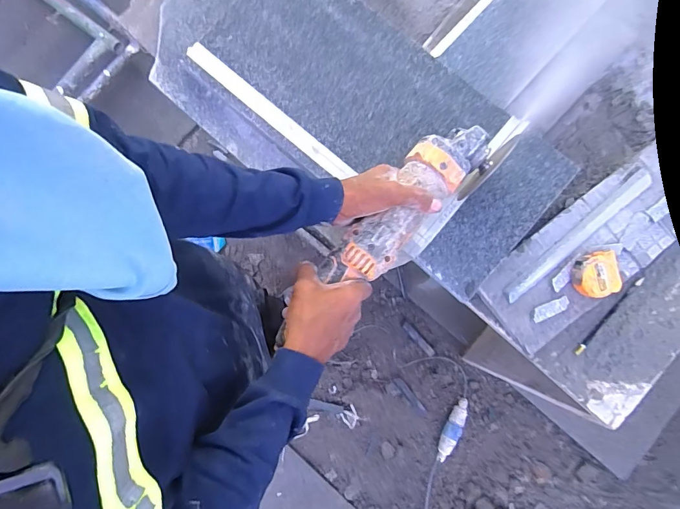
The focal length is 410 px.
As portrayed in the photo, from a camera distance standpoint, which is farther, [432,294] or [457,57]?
[432,294]

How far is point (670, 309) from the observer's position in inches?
22.90

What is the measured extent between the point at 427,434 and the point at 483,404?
0.196 m

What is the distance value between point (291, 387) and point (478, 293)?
0.322m

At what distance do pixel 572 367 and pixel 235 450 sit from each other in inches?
18.52

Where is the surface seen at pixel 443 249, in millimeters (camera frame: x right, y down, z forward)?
(141, -8, 563)

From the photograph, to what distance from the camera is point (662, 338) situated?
1.883 feet

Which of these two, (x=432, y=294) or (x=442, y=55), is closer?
(x=442, y=55)

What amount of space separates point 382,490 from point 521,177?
1051mm

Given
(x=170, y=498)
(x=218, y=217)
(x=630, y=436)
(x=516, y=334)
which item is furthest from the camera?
(x=630, y=436)

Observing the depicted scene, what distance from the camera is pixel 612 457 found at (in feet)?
3.930

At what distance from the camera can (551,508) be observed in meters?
1.228

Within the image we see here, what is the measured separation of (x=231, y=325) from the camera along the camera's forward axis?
1.494 feet

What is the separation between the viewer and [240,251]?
1393 millimetres

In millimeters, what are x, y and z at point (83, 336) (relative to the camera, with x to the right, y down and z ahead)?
(-164, 52, 262)

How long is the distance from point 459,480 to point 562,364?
0.849 m

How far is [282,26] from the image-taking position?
604 millimetres

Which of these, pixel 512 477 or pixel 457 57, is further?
pixel 512 477

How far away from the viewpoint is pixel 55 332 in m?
0.235

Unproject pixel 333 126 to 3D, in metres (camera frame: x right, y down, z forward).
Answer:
(-0.009, -0.183, 0.587)

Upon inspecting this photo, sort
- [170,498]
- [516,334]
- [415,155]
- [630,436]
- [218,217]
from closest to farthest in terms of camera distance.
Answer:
1. [170,498]
2. [218,217]
3. [415,155]
4. [516,334]
5. [630,436]

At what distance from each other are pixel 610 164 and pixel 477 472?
3.365 ft

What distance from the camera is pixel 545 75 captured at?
0.594 meters
